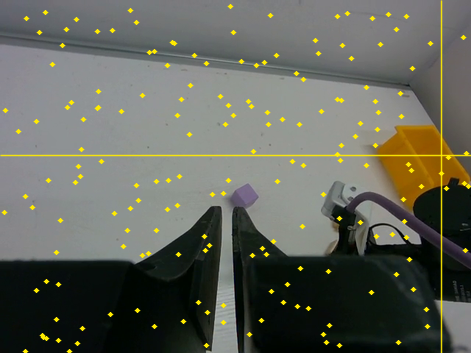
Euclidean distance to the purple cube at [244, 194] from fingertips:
28.7 centimetres
